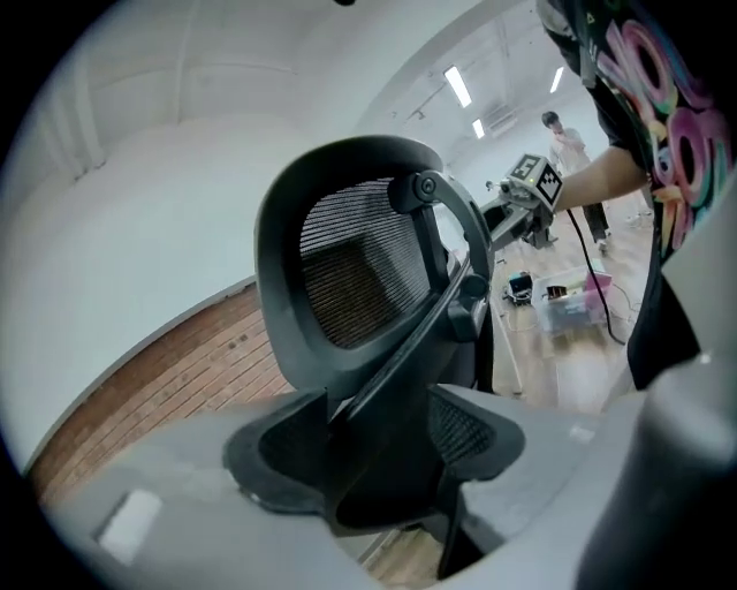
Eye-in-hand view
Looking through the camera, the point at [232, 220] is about 75.2 centimeters away.
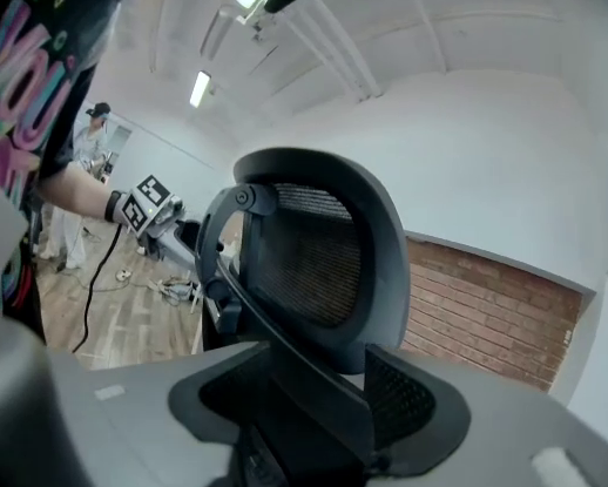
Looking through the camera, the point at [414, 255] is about 89.2 centimeters away.
